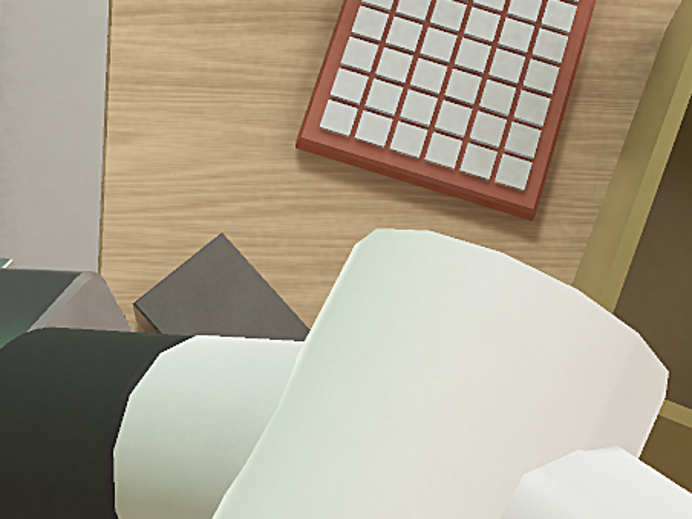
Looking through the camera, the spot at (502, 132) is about 88 cm away.
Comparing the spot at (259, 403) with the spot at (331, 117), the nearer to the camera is the spot at (259, 403).
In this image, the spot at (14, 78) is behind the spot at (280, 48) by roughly 70 cm.
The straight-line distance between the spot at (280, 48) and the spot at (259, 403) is 54 cm.
